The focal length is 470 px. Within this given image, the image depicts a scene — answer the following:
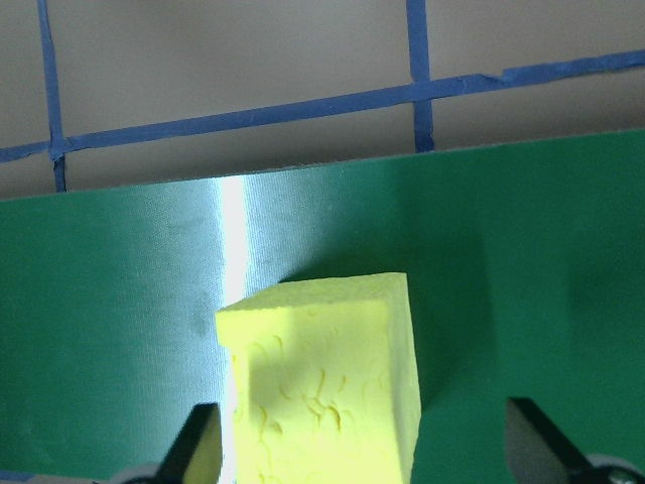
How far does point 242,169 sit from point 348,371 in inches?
6.81

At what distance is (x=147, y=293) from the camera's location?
0.735 ft

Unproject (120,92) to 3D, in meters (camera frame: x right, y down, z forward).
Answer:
(-0.132, -0.095, 0.298)

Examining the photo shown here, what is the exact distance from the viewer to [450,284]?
188 mm

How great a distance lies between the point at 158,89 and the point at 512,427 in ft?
0.876

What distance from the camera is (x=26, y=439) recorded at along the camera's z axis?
25.0 cm

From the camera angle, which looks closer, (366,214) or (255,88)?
(366,214)

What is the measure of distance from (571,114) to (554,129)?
1.1cm

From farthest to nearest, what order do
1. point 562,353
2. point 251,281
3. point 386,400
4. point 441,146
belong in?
point 441,146
point 251,281
point 562,353
point 386,400

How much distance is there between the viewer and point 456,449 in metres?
0.193

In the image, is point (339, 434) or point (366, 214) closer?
point (339, 434)

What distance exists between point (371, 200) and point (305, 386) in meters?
0.083

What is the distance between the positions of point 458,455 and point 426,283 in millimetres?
72

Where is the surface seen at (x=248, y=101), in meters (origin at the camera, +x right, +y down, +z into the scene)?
(-0.046, -0.083, 0.276)

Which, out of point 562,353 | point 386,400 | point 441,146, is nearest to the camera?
point 386,400

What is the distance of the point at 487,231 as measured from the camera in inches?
7.20

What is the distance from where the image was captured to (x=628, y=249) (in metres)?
0.171

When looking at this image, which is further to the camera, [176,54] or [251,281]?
[176,54]

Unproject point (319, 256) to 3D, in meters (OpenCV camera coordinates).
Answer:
(-0.003, 0.007, 0.201)

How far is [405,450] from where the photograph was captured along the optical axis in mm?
140

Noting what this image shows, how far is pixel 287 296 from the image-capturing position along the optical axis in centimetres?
16.5

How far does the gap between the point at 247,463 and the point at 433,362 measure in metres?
0.085

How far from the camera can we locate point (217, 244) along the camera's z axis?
213 mm
